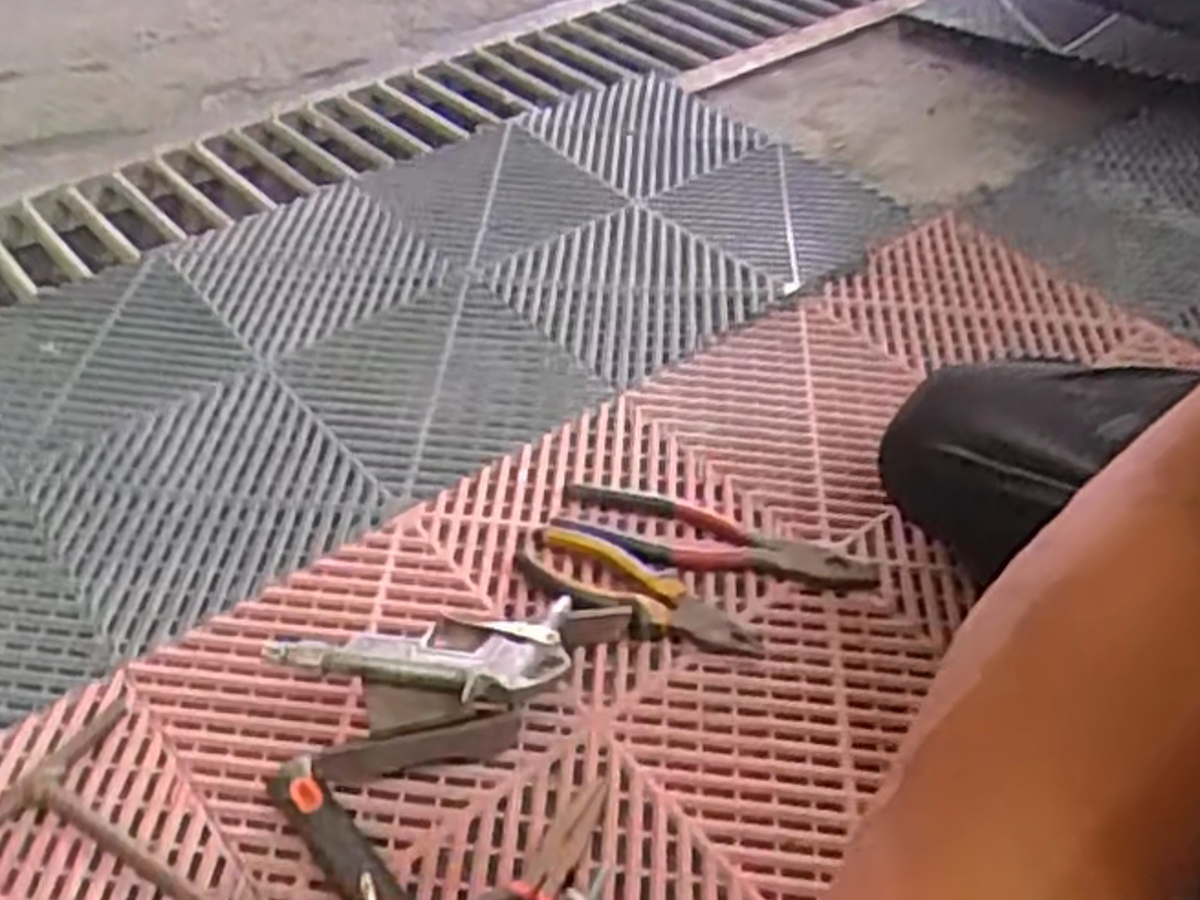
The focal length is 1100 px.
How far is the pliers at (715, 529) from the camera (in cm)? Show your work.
Edge pixels: (567, 501), (879, 571)
Actual span parallel to the image plane ≈ 20.7 cm
Apparent span = sqrt((879 - 567)^2 + (571 - 501)^2) = 320 px
Depth = focal length * actual span / apparent span = 1100 * 20.7 / 320 = 71.2 cm
